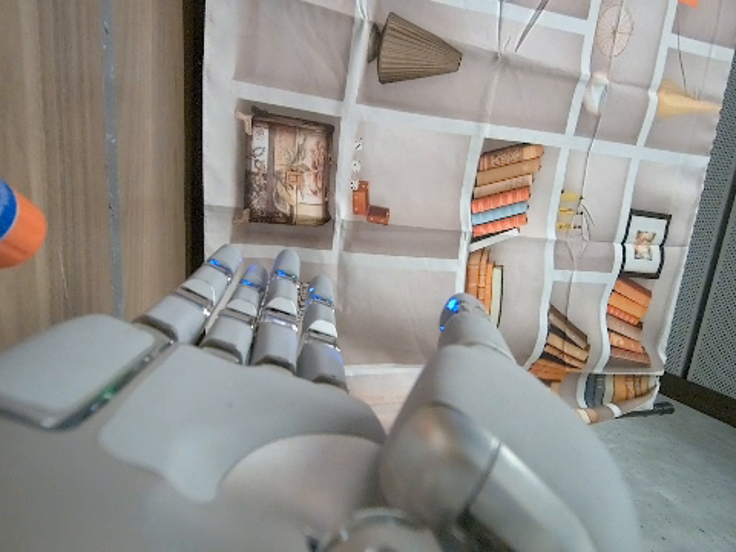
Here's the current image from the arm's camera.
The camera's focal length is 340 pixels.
Let me know the depth of the spot at pixel x=577, y=184.
=> Approximately 59.0 cm.
Let me know the depth of the spot at pixel x=74, y=83.
=> Approximately 17.7 cm.
Let me know the depth of the spot at pixel x=727, y=348.
=> Approximately 115.6 cm.
Let me know the depth of the spot at pixel x=75, y=71.
=> Approximately 17.8 cm.
Let me know the depth of the spot at pixel x=528, y=149.
=> Approximately 55.7 cm.
Let me know the depth of the spot at pixel x=184, y=203.
=> Approximately 42.1 cm.
